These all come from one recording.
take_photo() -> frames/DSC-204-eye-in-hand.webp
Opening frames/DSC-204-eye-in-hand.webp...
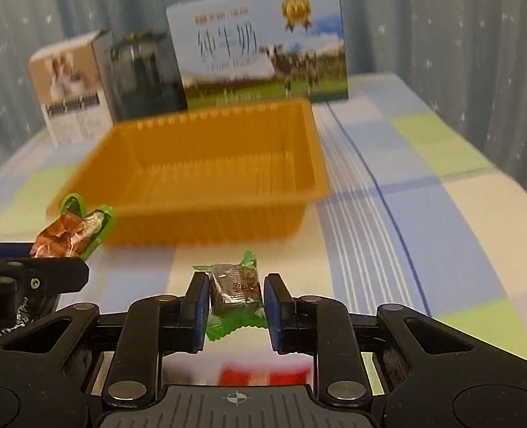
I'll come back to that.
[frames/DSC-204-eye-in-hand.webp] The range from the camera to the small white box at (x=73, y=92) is 57.0 centimeters.
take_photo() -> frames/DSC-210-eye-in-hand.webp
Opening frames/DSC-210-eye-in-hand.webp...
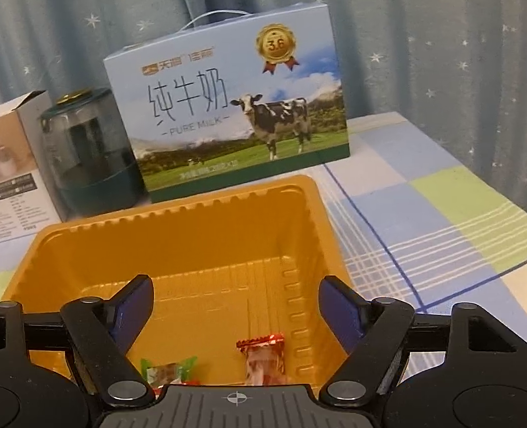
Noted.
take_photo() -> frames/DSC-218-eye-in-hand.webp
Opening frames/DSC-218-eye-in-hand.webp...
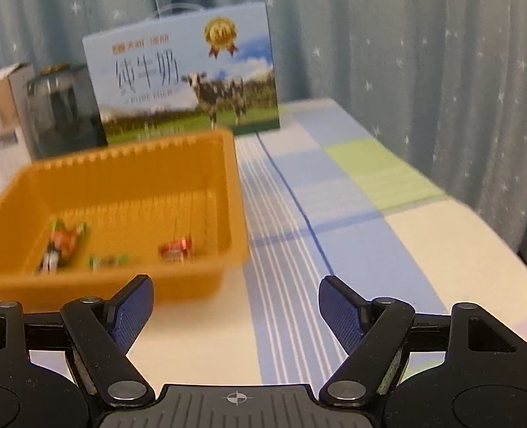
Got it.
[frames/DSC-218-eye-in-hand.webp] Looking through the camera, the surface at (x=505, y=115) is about 86.2 centimeters away.
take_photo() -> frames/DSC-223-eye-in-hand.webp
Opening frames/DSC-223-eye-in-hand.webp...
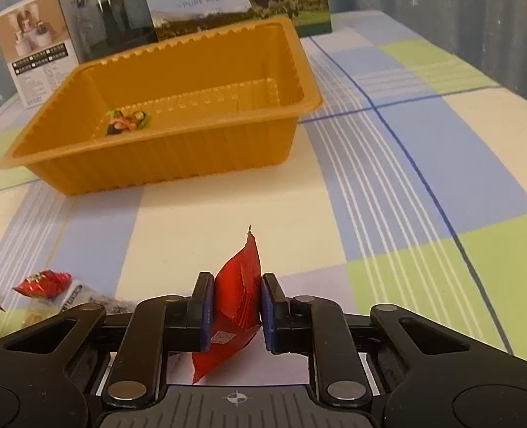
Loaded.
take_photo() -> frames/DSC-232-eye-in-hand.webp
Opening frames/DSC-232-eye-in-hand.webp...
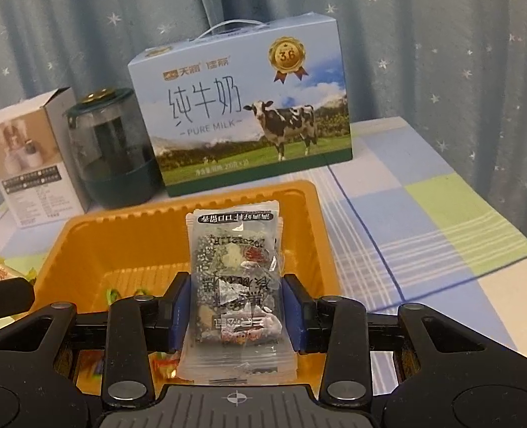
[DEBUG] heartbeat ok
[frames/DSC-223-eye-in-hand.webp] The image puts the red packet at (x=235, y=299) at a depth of 13.1 centimeters.
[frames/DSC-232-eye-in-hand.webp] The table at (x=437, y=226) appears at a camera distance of 37.6 centimeters.
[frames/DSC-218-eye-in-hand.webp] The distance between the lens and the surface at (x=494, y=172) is 96.4 centimeters.
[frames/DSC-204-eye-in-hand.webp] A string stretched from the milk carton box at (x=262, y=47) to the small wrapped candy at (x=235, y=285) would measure 50.2 centimeters.
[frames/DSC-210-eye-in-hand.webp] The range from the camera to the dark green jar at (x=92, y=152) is 42.8 centimeters.
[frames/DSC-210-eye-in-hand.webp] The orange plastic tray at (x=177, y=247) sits 33.2 centimeters from the camera.
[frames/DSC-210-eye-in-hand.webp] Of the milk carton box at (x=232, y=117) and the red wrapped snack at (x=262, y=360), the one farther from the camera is the milk carton box.
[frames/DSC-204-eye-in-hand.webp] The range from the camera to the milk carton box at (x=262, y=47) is 55.1 centimeters.
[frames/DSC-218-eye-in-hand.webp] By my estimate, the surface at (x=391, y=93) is 78.5 centimeters from the camera.
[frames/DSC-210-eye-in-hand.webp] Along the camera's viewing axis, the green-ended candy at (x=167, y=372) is 23.9 centimeters out.
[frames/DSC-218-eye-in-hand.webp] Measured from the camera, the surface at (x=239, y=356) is 25.2 centimeters away.
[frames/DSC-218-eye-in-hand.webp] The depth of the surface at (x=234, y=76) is 52.7 centimeters.
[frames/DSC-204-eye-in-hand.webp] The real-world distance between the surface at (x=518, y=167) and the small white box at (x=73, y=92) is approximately 121.7 centimeters.
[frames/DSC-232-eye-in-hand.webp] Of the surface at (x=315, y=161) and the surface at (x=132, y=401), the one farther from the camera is the surface at (x=315, y=161).
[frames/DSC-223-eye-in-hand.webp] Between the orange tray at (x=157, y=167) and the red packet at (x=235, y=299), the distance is 18.7 centimeters.
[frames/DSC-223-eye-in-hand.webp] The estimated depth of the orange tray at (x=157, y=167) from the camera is 28.8 centimeters.
